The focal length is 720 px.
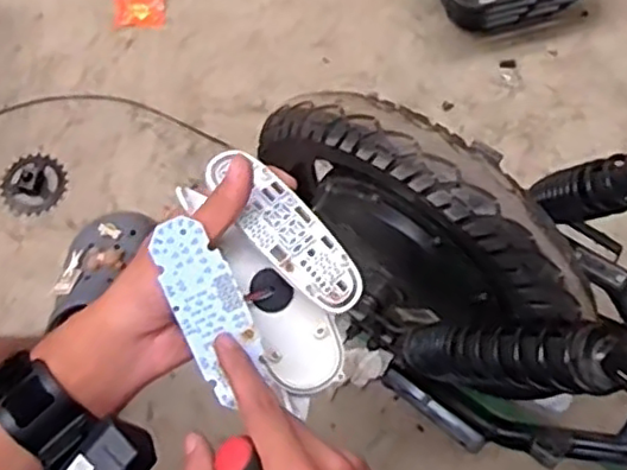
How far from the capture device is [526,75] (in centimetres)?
105.8

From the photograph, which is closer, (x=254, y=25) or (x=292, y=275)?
(x=292, y=275)

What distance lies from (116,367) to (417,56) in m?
0.780

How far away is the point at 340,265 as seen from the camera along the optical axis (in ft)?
1.391

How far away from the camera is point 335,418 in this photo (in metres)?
0.871

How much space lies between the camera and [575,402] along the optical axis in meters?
0.894

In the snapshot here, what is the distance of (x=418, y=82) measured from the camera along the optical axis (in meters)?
1.043

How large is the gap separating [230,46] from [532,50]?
444 mm

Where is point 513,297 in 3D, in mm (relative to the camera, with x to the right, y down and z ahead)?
(159, 50, 577)

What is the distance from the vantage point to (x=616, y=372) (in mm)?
400

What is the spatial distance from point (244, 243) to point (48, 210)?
0.615 m

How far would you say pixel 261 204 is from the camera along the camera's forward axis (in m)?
0.423

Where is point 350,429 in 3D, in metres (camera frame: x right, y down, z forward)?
(0.045, 0.233, 0.870)

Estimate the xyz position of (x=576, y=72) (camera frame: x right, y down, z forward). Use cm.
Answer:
(38.9, -24.0, 107.4)

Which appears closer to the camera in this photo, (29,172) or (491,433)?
(491,433)

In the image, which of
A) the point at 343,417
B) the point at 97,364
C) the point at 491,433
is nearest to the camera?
the point at 97,364

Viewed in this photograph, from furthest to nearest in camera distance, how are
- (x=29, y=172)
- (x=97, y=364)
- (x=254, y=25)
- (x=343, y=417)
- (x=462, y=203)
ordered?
(x=254, y=25), (x=29, y=172), (x=343, y=417), (x=462, y=203), (x=97, y=364)

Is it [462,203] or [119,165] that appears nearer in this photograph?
[462,203]

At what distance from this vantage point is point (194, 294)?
0.393 m

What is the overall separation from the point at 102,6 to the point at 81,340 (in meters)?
0.799

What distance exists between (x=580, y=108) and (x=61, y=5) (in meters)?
0.777

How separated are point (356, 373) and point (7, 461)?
0.554 m

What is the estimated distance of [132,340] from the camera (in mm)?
406
